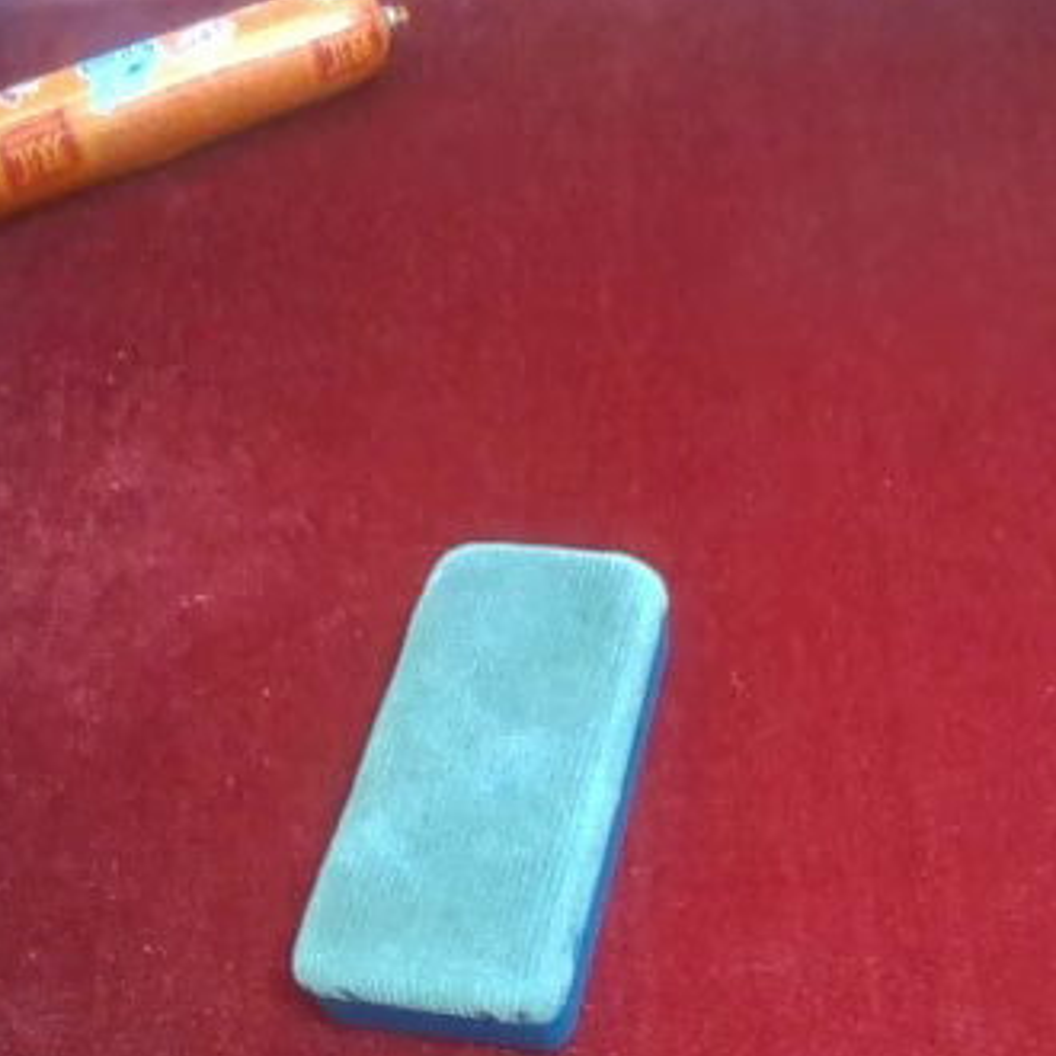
### In the real world, how wide is the eraser at pixel (481, 792)?
A: 8.4 centimeters B: 5.6 centimeters
B: 5.6 centimeters

### The eraser at pixel (481, 792) — depth?
A: 40.0 centimeters B: 25.7 centimeters
A: 40.0 centimeters

